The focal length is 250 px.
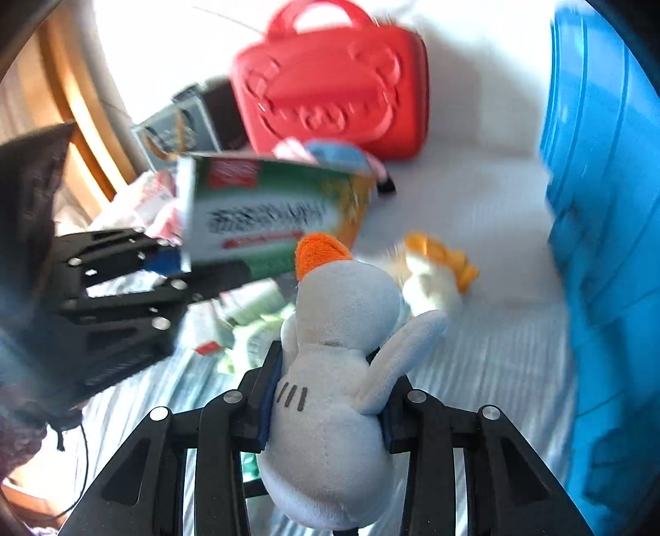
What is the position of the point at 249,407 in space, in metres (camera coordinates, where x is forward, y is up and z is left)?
(0.075, -0.042, 0.025)

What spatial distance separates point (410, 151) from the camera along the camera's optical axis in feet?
1.077

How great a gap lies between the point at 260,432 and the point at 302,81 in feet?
1.253

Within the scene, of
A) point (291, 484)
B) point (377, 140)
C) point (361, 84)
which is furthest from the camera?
point (377, 140)

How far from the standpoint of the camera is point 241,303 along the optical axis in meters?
0.223

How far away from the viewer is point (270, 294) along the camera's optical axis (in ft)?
0.757

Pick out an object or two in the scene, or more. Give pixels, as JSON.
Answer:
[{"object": "orange tuft", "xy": [320, 255]}]

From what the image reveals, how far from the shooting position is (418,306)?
0.173m

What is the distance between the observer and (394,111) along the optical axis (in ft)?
0.920

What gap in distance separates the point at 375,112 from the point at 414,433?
35.9 cm

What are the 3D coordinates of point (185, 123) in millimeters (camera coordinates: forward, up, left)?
(410, 340, 299)

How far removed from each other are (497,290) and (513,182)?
24.7cm

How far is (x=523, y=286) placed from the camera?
21.1cm

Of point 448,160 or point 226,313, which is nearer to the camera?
point 226,313

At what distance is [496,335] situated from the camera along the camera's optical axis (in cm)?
19.0

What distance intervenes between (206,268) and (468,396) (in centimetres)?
20.8

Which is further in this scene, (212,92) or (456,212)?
(212,92)

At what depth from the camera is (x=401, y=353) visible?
7.7cm
